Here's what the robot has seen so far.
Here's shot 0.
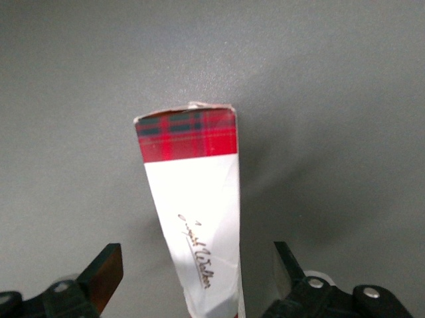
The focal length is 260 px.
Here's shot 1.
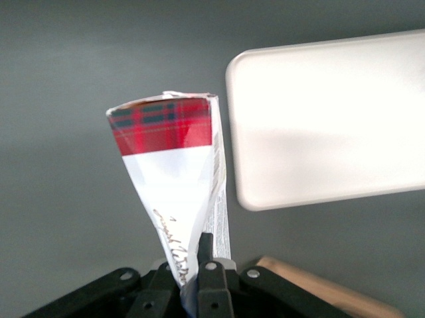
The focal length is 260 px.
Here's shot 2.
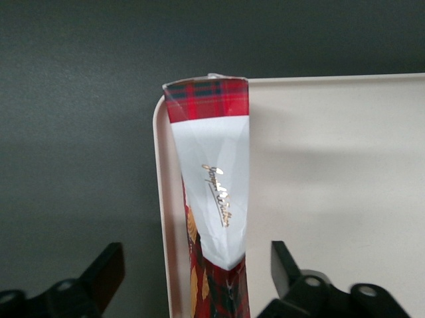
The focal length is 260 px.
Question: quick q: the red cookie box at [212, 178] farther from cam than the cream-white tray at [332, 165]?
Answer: No.

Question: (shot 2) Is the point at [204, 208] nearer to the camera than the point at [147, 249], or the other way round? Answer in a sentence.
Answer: The point at [204, 208] is in front.

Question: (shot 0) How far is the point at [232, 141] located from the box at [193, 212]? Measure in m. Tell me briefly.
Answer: 0.036 metres or so.

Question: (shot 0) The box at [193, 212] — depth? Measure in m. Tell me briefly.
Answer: Roughly 0.113 metres from the viewpoint.

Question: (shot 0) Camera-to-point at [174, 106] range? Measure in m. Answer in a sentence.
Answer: It's roughly 0.203 metres from the lens.

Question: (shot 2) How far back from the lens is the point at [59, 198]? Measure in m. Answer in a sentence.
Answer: I'd say 0.229 metres.

